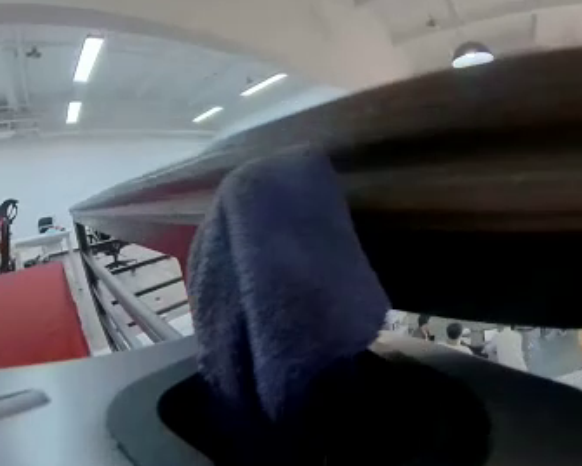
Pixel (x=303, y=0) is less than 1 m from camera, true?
no

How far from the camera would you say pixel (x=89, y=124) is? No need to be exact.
4.9 m

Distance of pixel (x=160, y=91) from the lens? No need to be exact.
5.2 m

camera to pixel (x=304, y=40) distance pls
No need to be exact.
2.3 m

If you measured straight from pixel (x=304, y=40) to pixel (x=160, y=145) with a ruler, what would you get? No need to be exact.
5.5 m

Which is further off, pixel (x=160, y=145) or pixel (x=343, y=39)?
pixel (x=160, y=145)

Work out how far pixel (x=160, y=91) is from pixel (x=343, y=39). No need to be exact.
4.5 m

